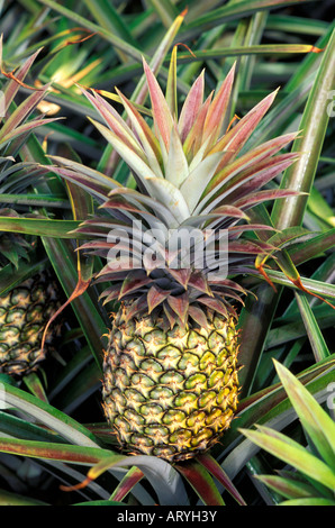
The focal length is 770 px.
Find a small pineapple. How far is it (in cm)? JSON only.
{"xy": [169, 284], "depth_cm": 69.3}
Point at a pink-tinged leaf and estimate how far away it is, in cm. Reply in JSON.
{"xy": [249, 180], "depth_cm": 66.8}
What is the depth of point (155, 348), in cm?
67.6
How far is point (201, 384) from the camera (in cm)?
68.1
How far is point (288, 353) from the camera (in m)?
0.846
